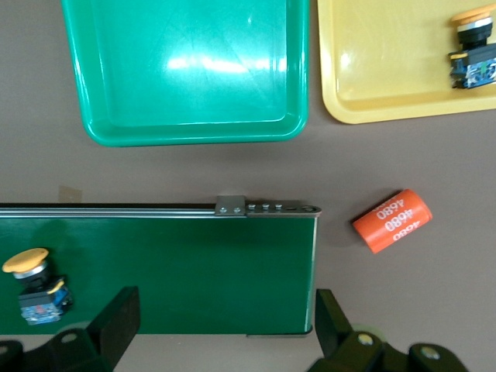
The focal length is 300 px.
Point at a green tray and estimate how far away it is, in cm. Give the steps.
Pixel: (173, 71)
Opposite edges: (75, 73), (307, 73)
Size in pixels = 307 − 75 = 232 px
Actual size ≈ 25.0 cm
Depth = focal length × actual size ÷ size in pixels = 300 × 25.0 ÷ 232 = 32.3 cm
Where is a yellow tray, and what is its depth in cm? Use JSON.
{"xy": [384, 48], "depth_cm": 33.6}
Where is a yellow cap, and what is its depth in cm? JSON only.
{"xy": [23, 263], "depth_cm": 31.1}
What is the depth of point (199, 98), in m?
0.350
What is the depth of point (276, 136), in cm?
33.9
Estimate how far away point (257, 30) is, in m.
0.330
